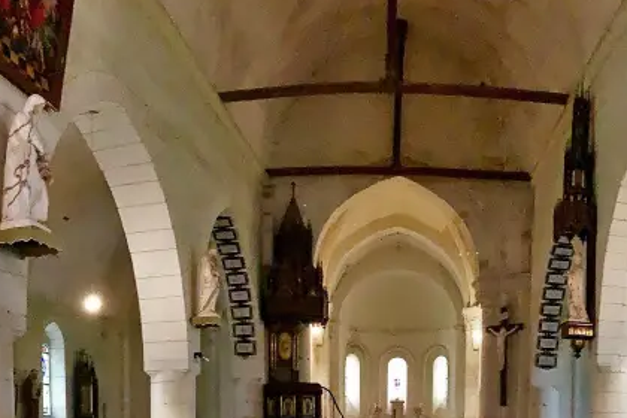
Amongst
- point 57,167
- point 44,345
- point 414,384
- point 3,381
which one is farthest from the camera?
point 414,384

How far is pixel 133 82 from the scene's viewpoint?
10.2 meters

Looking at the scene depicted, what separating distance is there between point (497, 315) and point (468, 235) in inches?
70.6

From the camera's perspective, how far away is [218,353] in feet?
56.3

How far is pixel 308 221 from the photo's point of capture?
56.7 feet

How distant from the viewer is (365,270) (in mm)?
27487

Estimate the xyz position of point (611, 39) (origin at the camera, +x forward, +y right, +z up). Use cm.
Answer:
(1106, 378, 216)

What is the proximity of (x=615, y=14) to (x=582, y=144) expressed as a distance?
6.51 feet

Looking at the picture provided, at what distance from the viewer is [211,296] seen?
12358 millimetres

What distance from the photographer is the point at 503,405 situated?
53.4 ft

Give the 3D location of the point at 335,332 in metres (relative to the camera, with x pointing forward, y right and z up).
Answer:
(26.62, 0.66, -3.73)

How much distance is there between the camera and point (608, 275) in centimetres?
1098

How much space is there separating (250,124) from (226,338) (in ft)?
13.5

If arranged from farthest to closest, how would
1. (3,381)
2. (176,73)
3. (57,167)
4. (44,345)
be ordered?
(44,345) > (57,167) > (176,73) > (3,381)

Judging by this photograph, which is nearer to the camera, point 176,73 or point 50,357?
point 176,73

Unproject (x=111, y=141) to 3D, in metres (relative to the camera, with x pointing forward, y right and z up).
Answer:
(10.70, -2.27, 0.75)

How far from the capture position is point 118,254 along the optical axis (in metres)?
17.3

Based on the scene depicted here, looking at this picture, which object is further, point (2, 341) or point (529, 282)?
point (529, 282)

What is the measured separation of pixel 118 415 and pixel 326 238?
5660 millimetres

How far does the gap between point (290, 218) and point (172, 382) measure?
543 cm

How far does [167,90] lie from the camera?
1141 centimetres

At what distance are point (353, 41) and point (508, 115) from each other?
10.8 feet

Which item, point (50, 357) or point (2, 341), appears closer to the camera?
point (2, 341)
